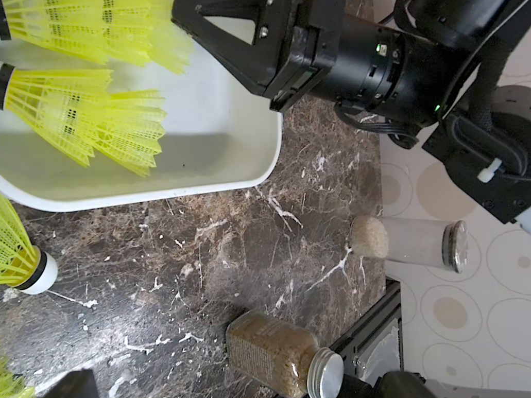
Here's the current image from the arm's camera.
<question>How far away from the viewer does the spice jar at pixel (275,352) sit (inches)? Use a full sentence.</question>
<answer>The distance from the camera to the spice jar at pixel (275,352) is 12.7 inches.</answer>
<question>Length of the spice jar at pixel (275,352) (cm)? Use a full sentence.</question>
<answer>The estimated length of the spice jar at pixel (275,352) is 11.8 centimetres.</answer>
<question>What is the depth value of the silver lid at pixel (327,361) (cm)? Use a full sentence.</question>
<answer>In this image, the depth of the silver lid at pixel (327,361) is roughly 30.6 centimetres.</answer>
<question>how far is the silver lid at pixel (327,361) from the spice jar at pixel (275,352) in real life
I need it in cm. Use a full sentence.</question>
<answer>A straight line from the spice jar at pixel (275,352) to the silver lid at pixel (327,361) would be 4.7 centimetres long.</answer>
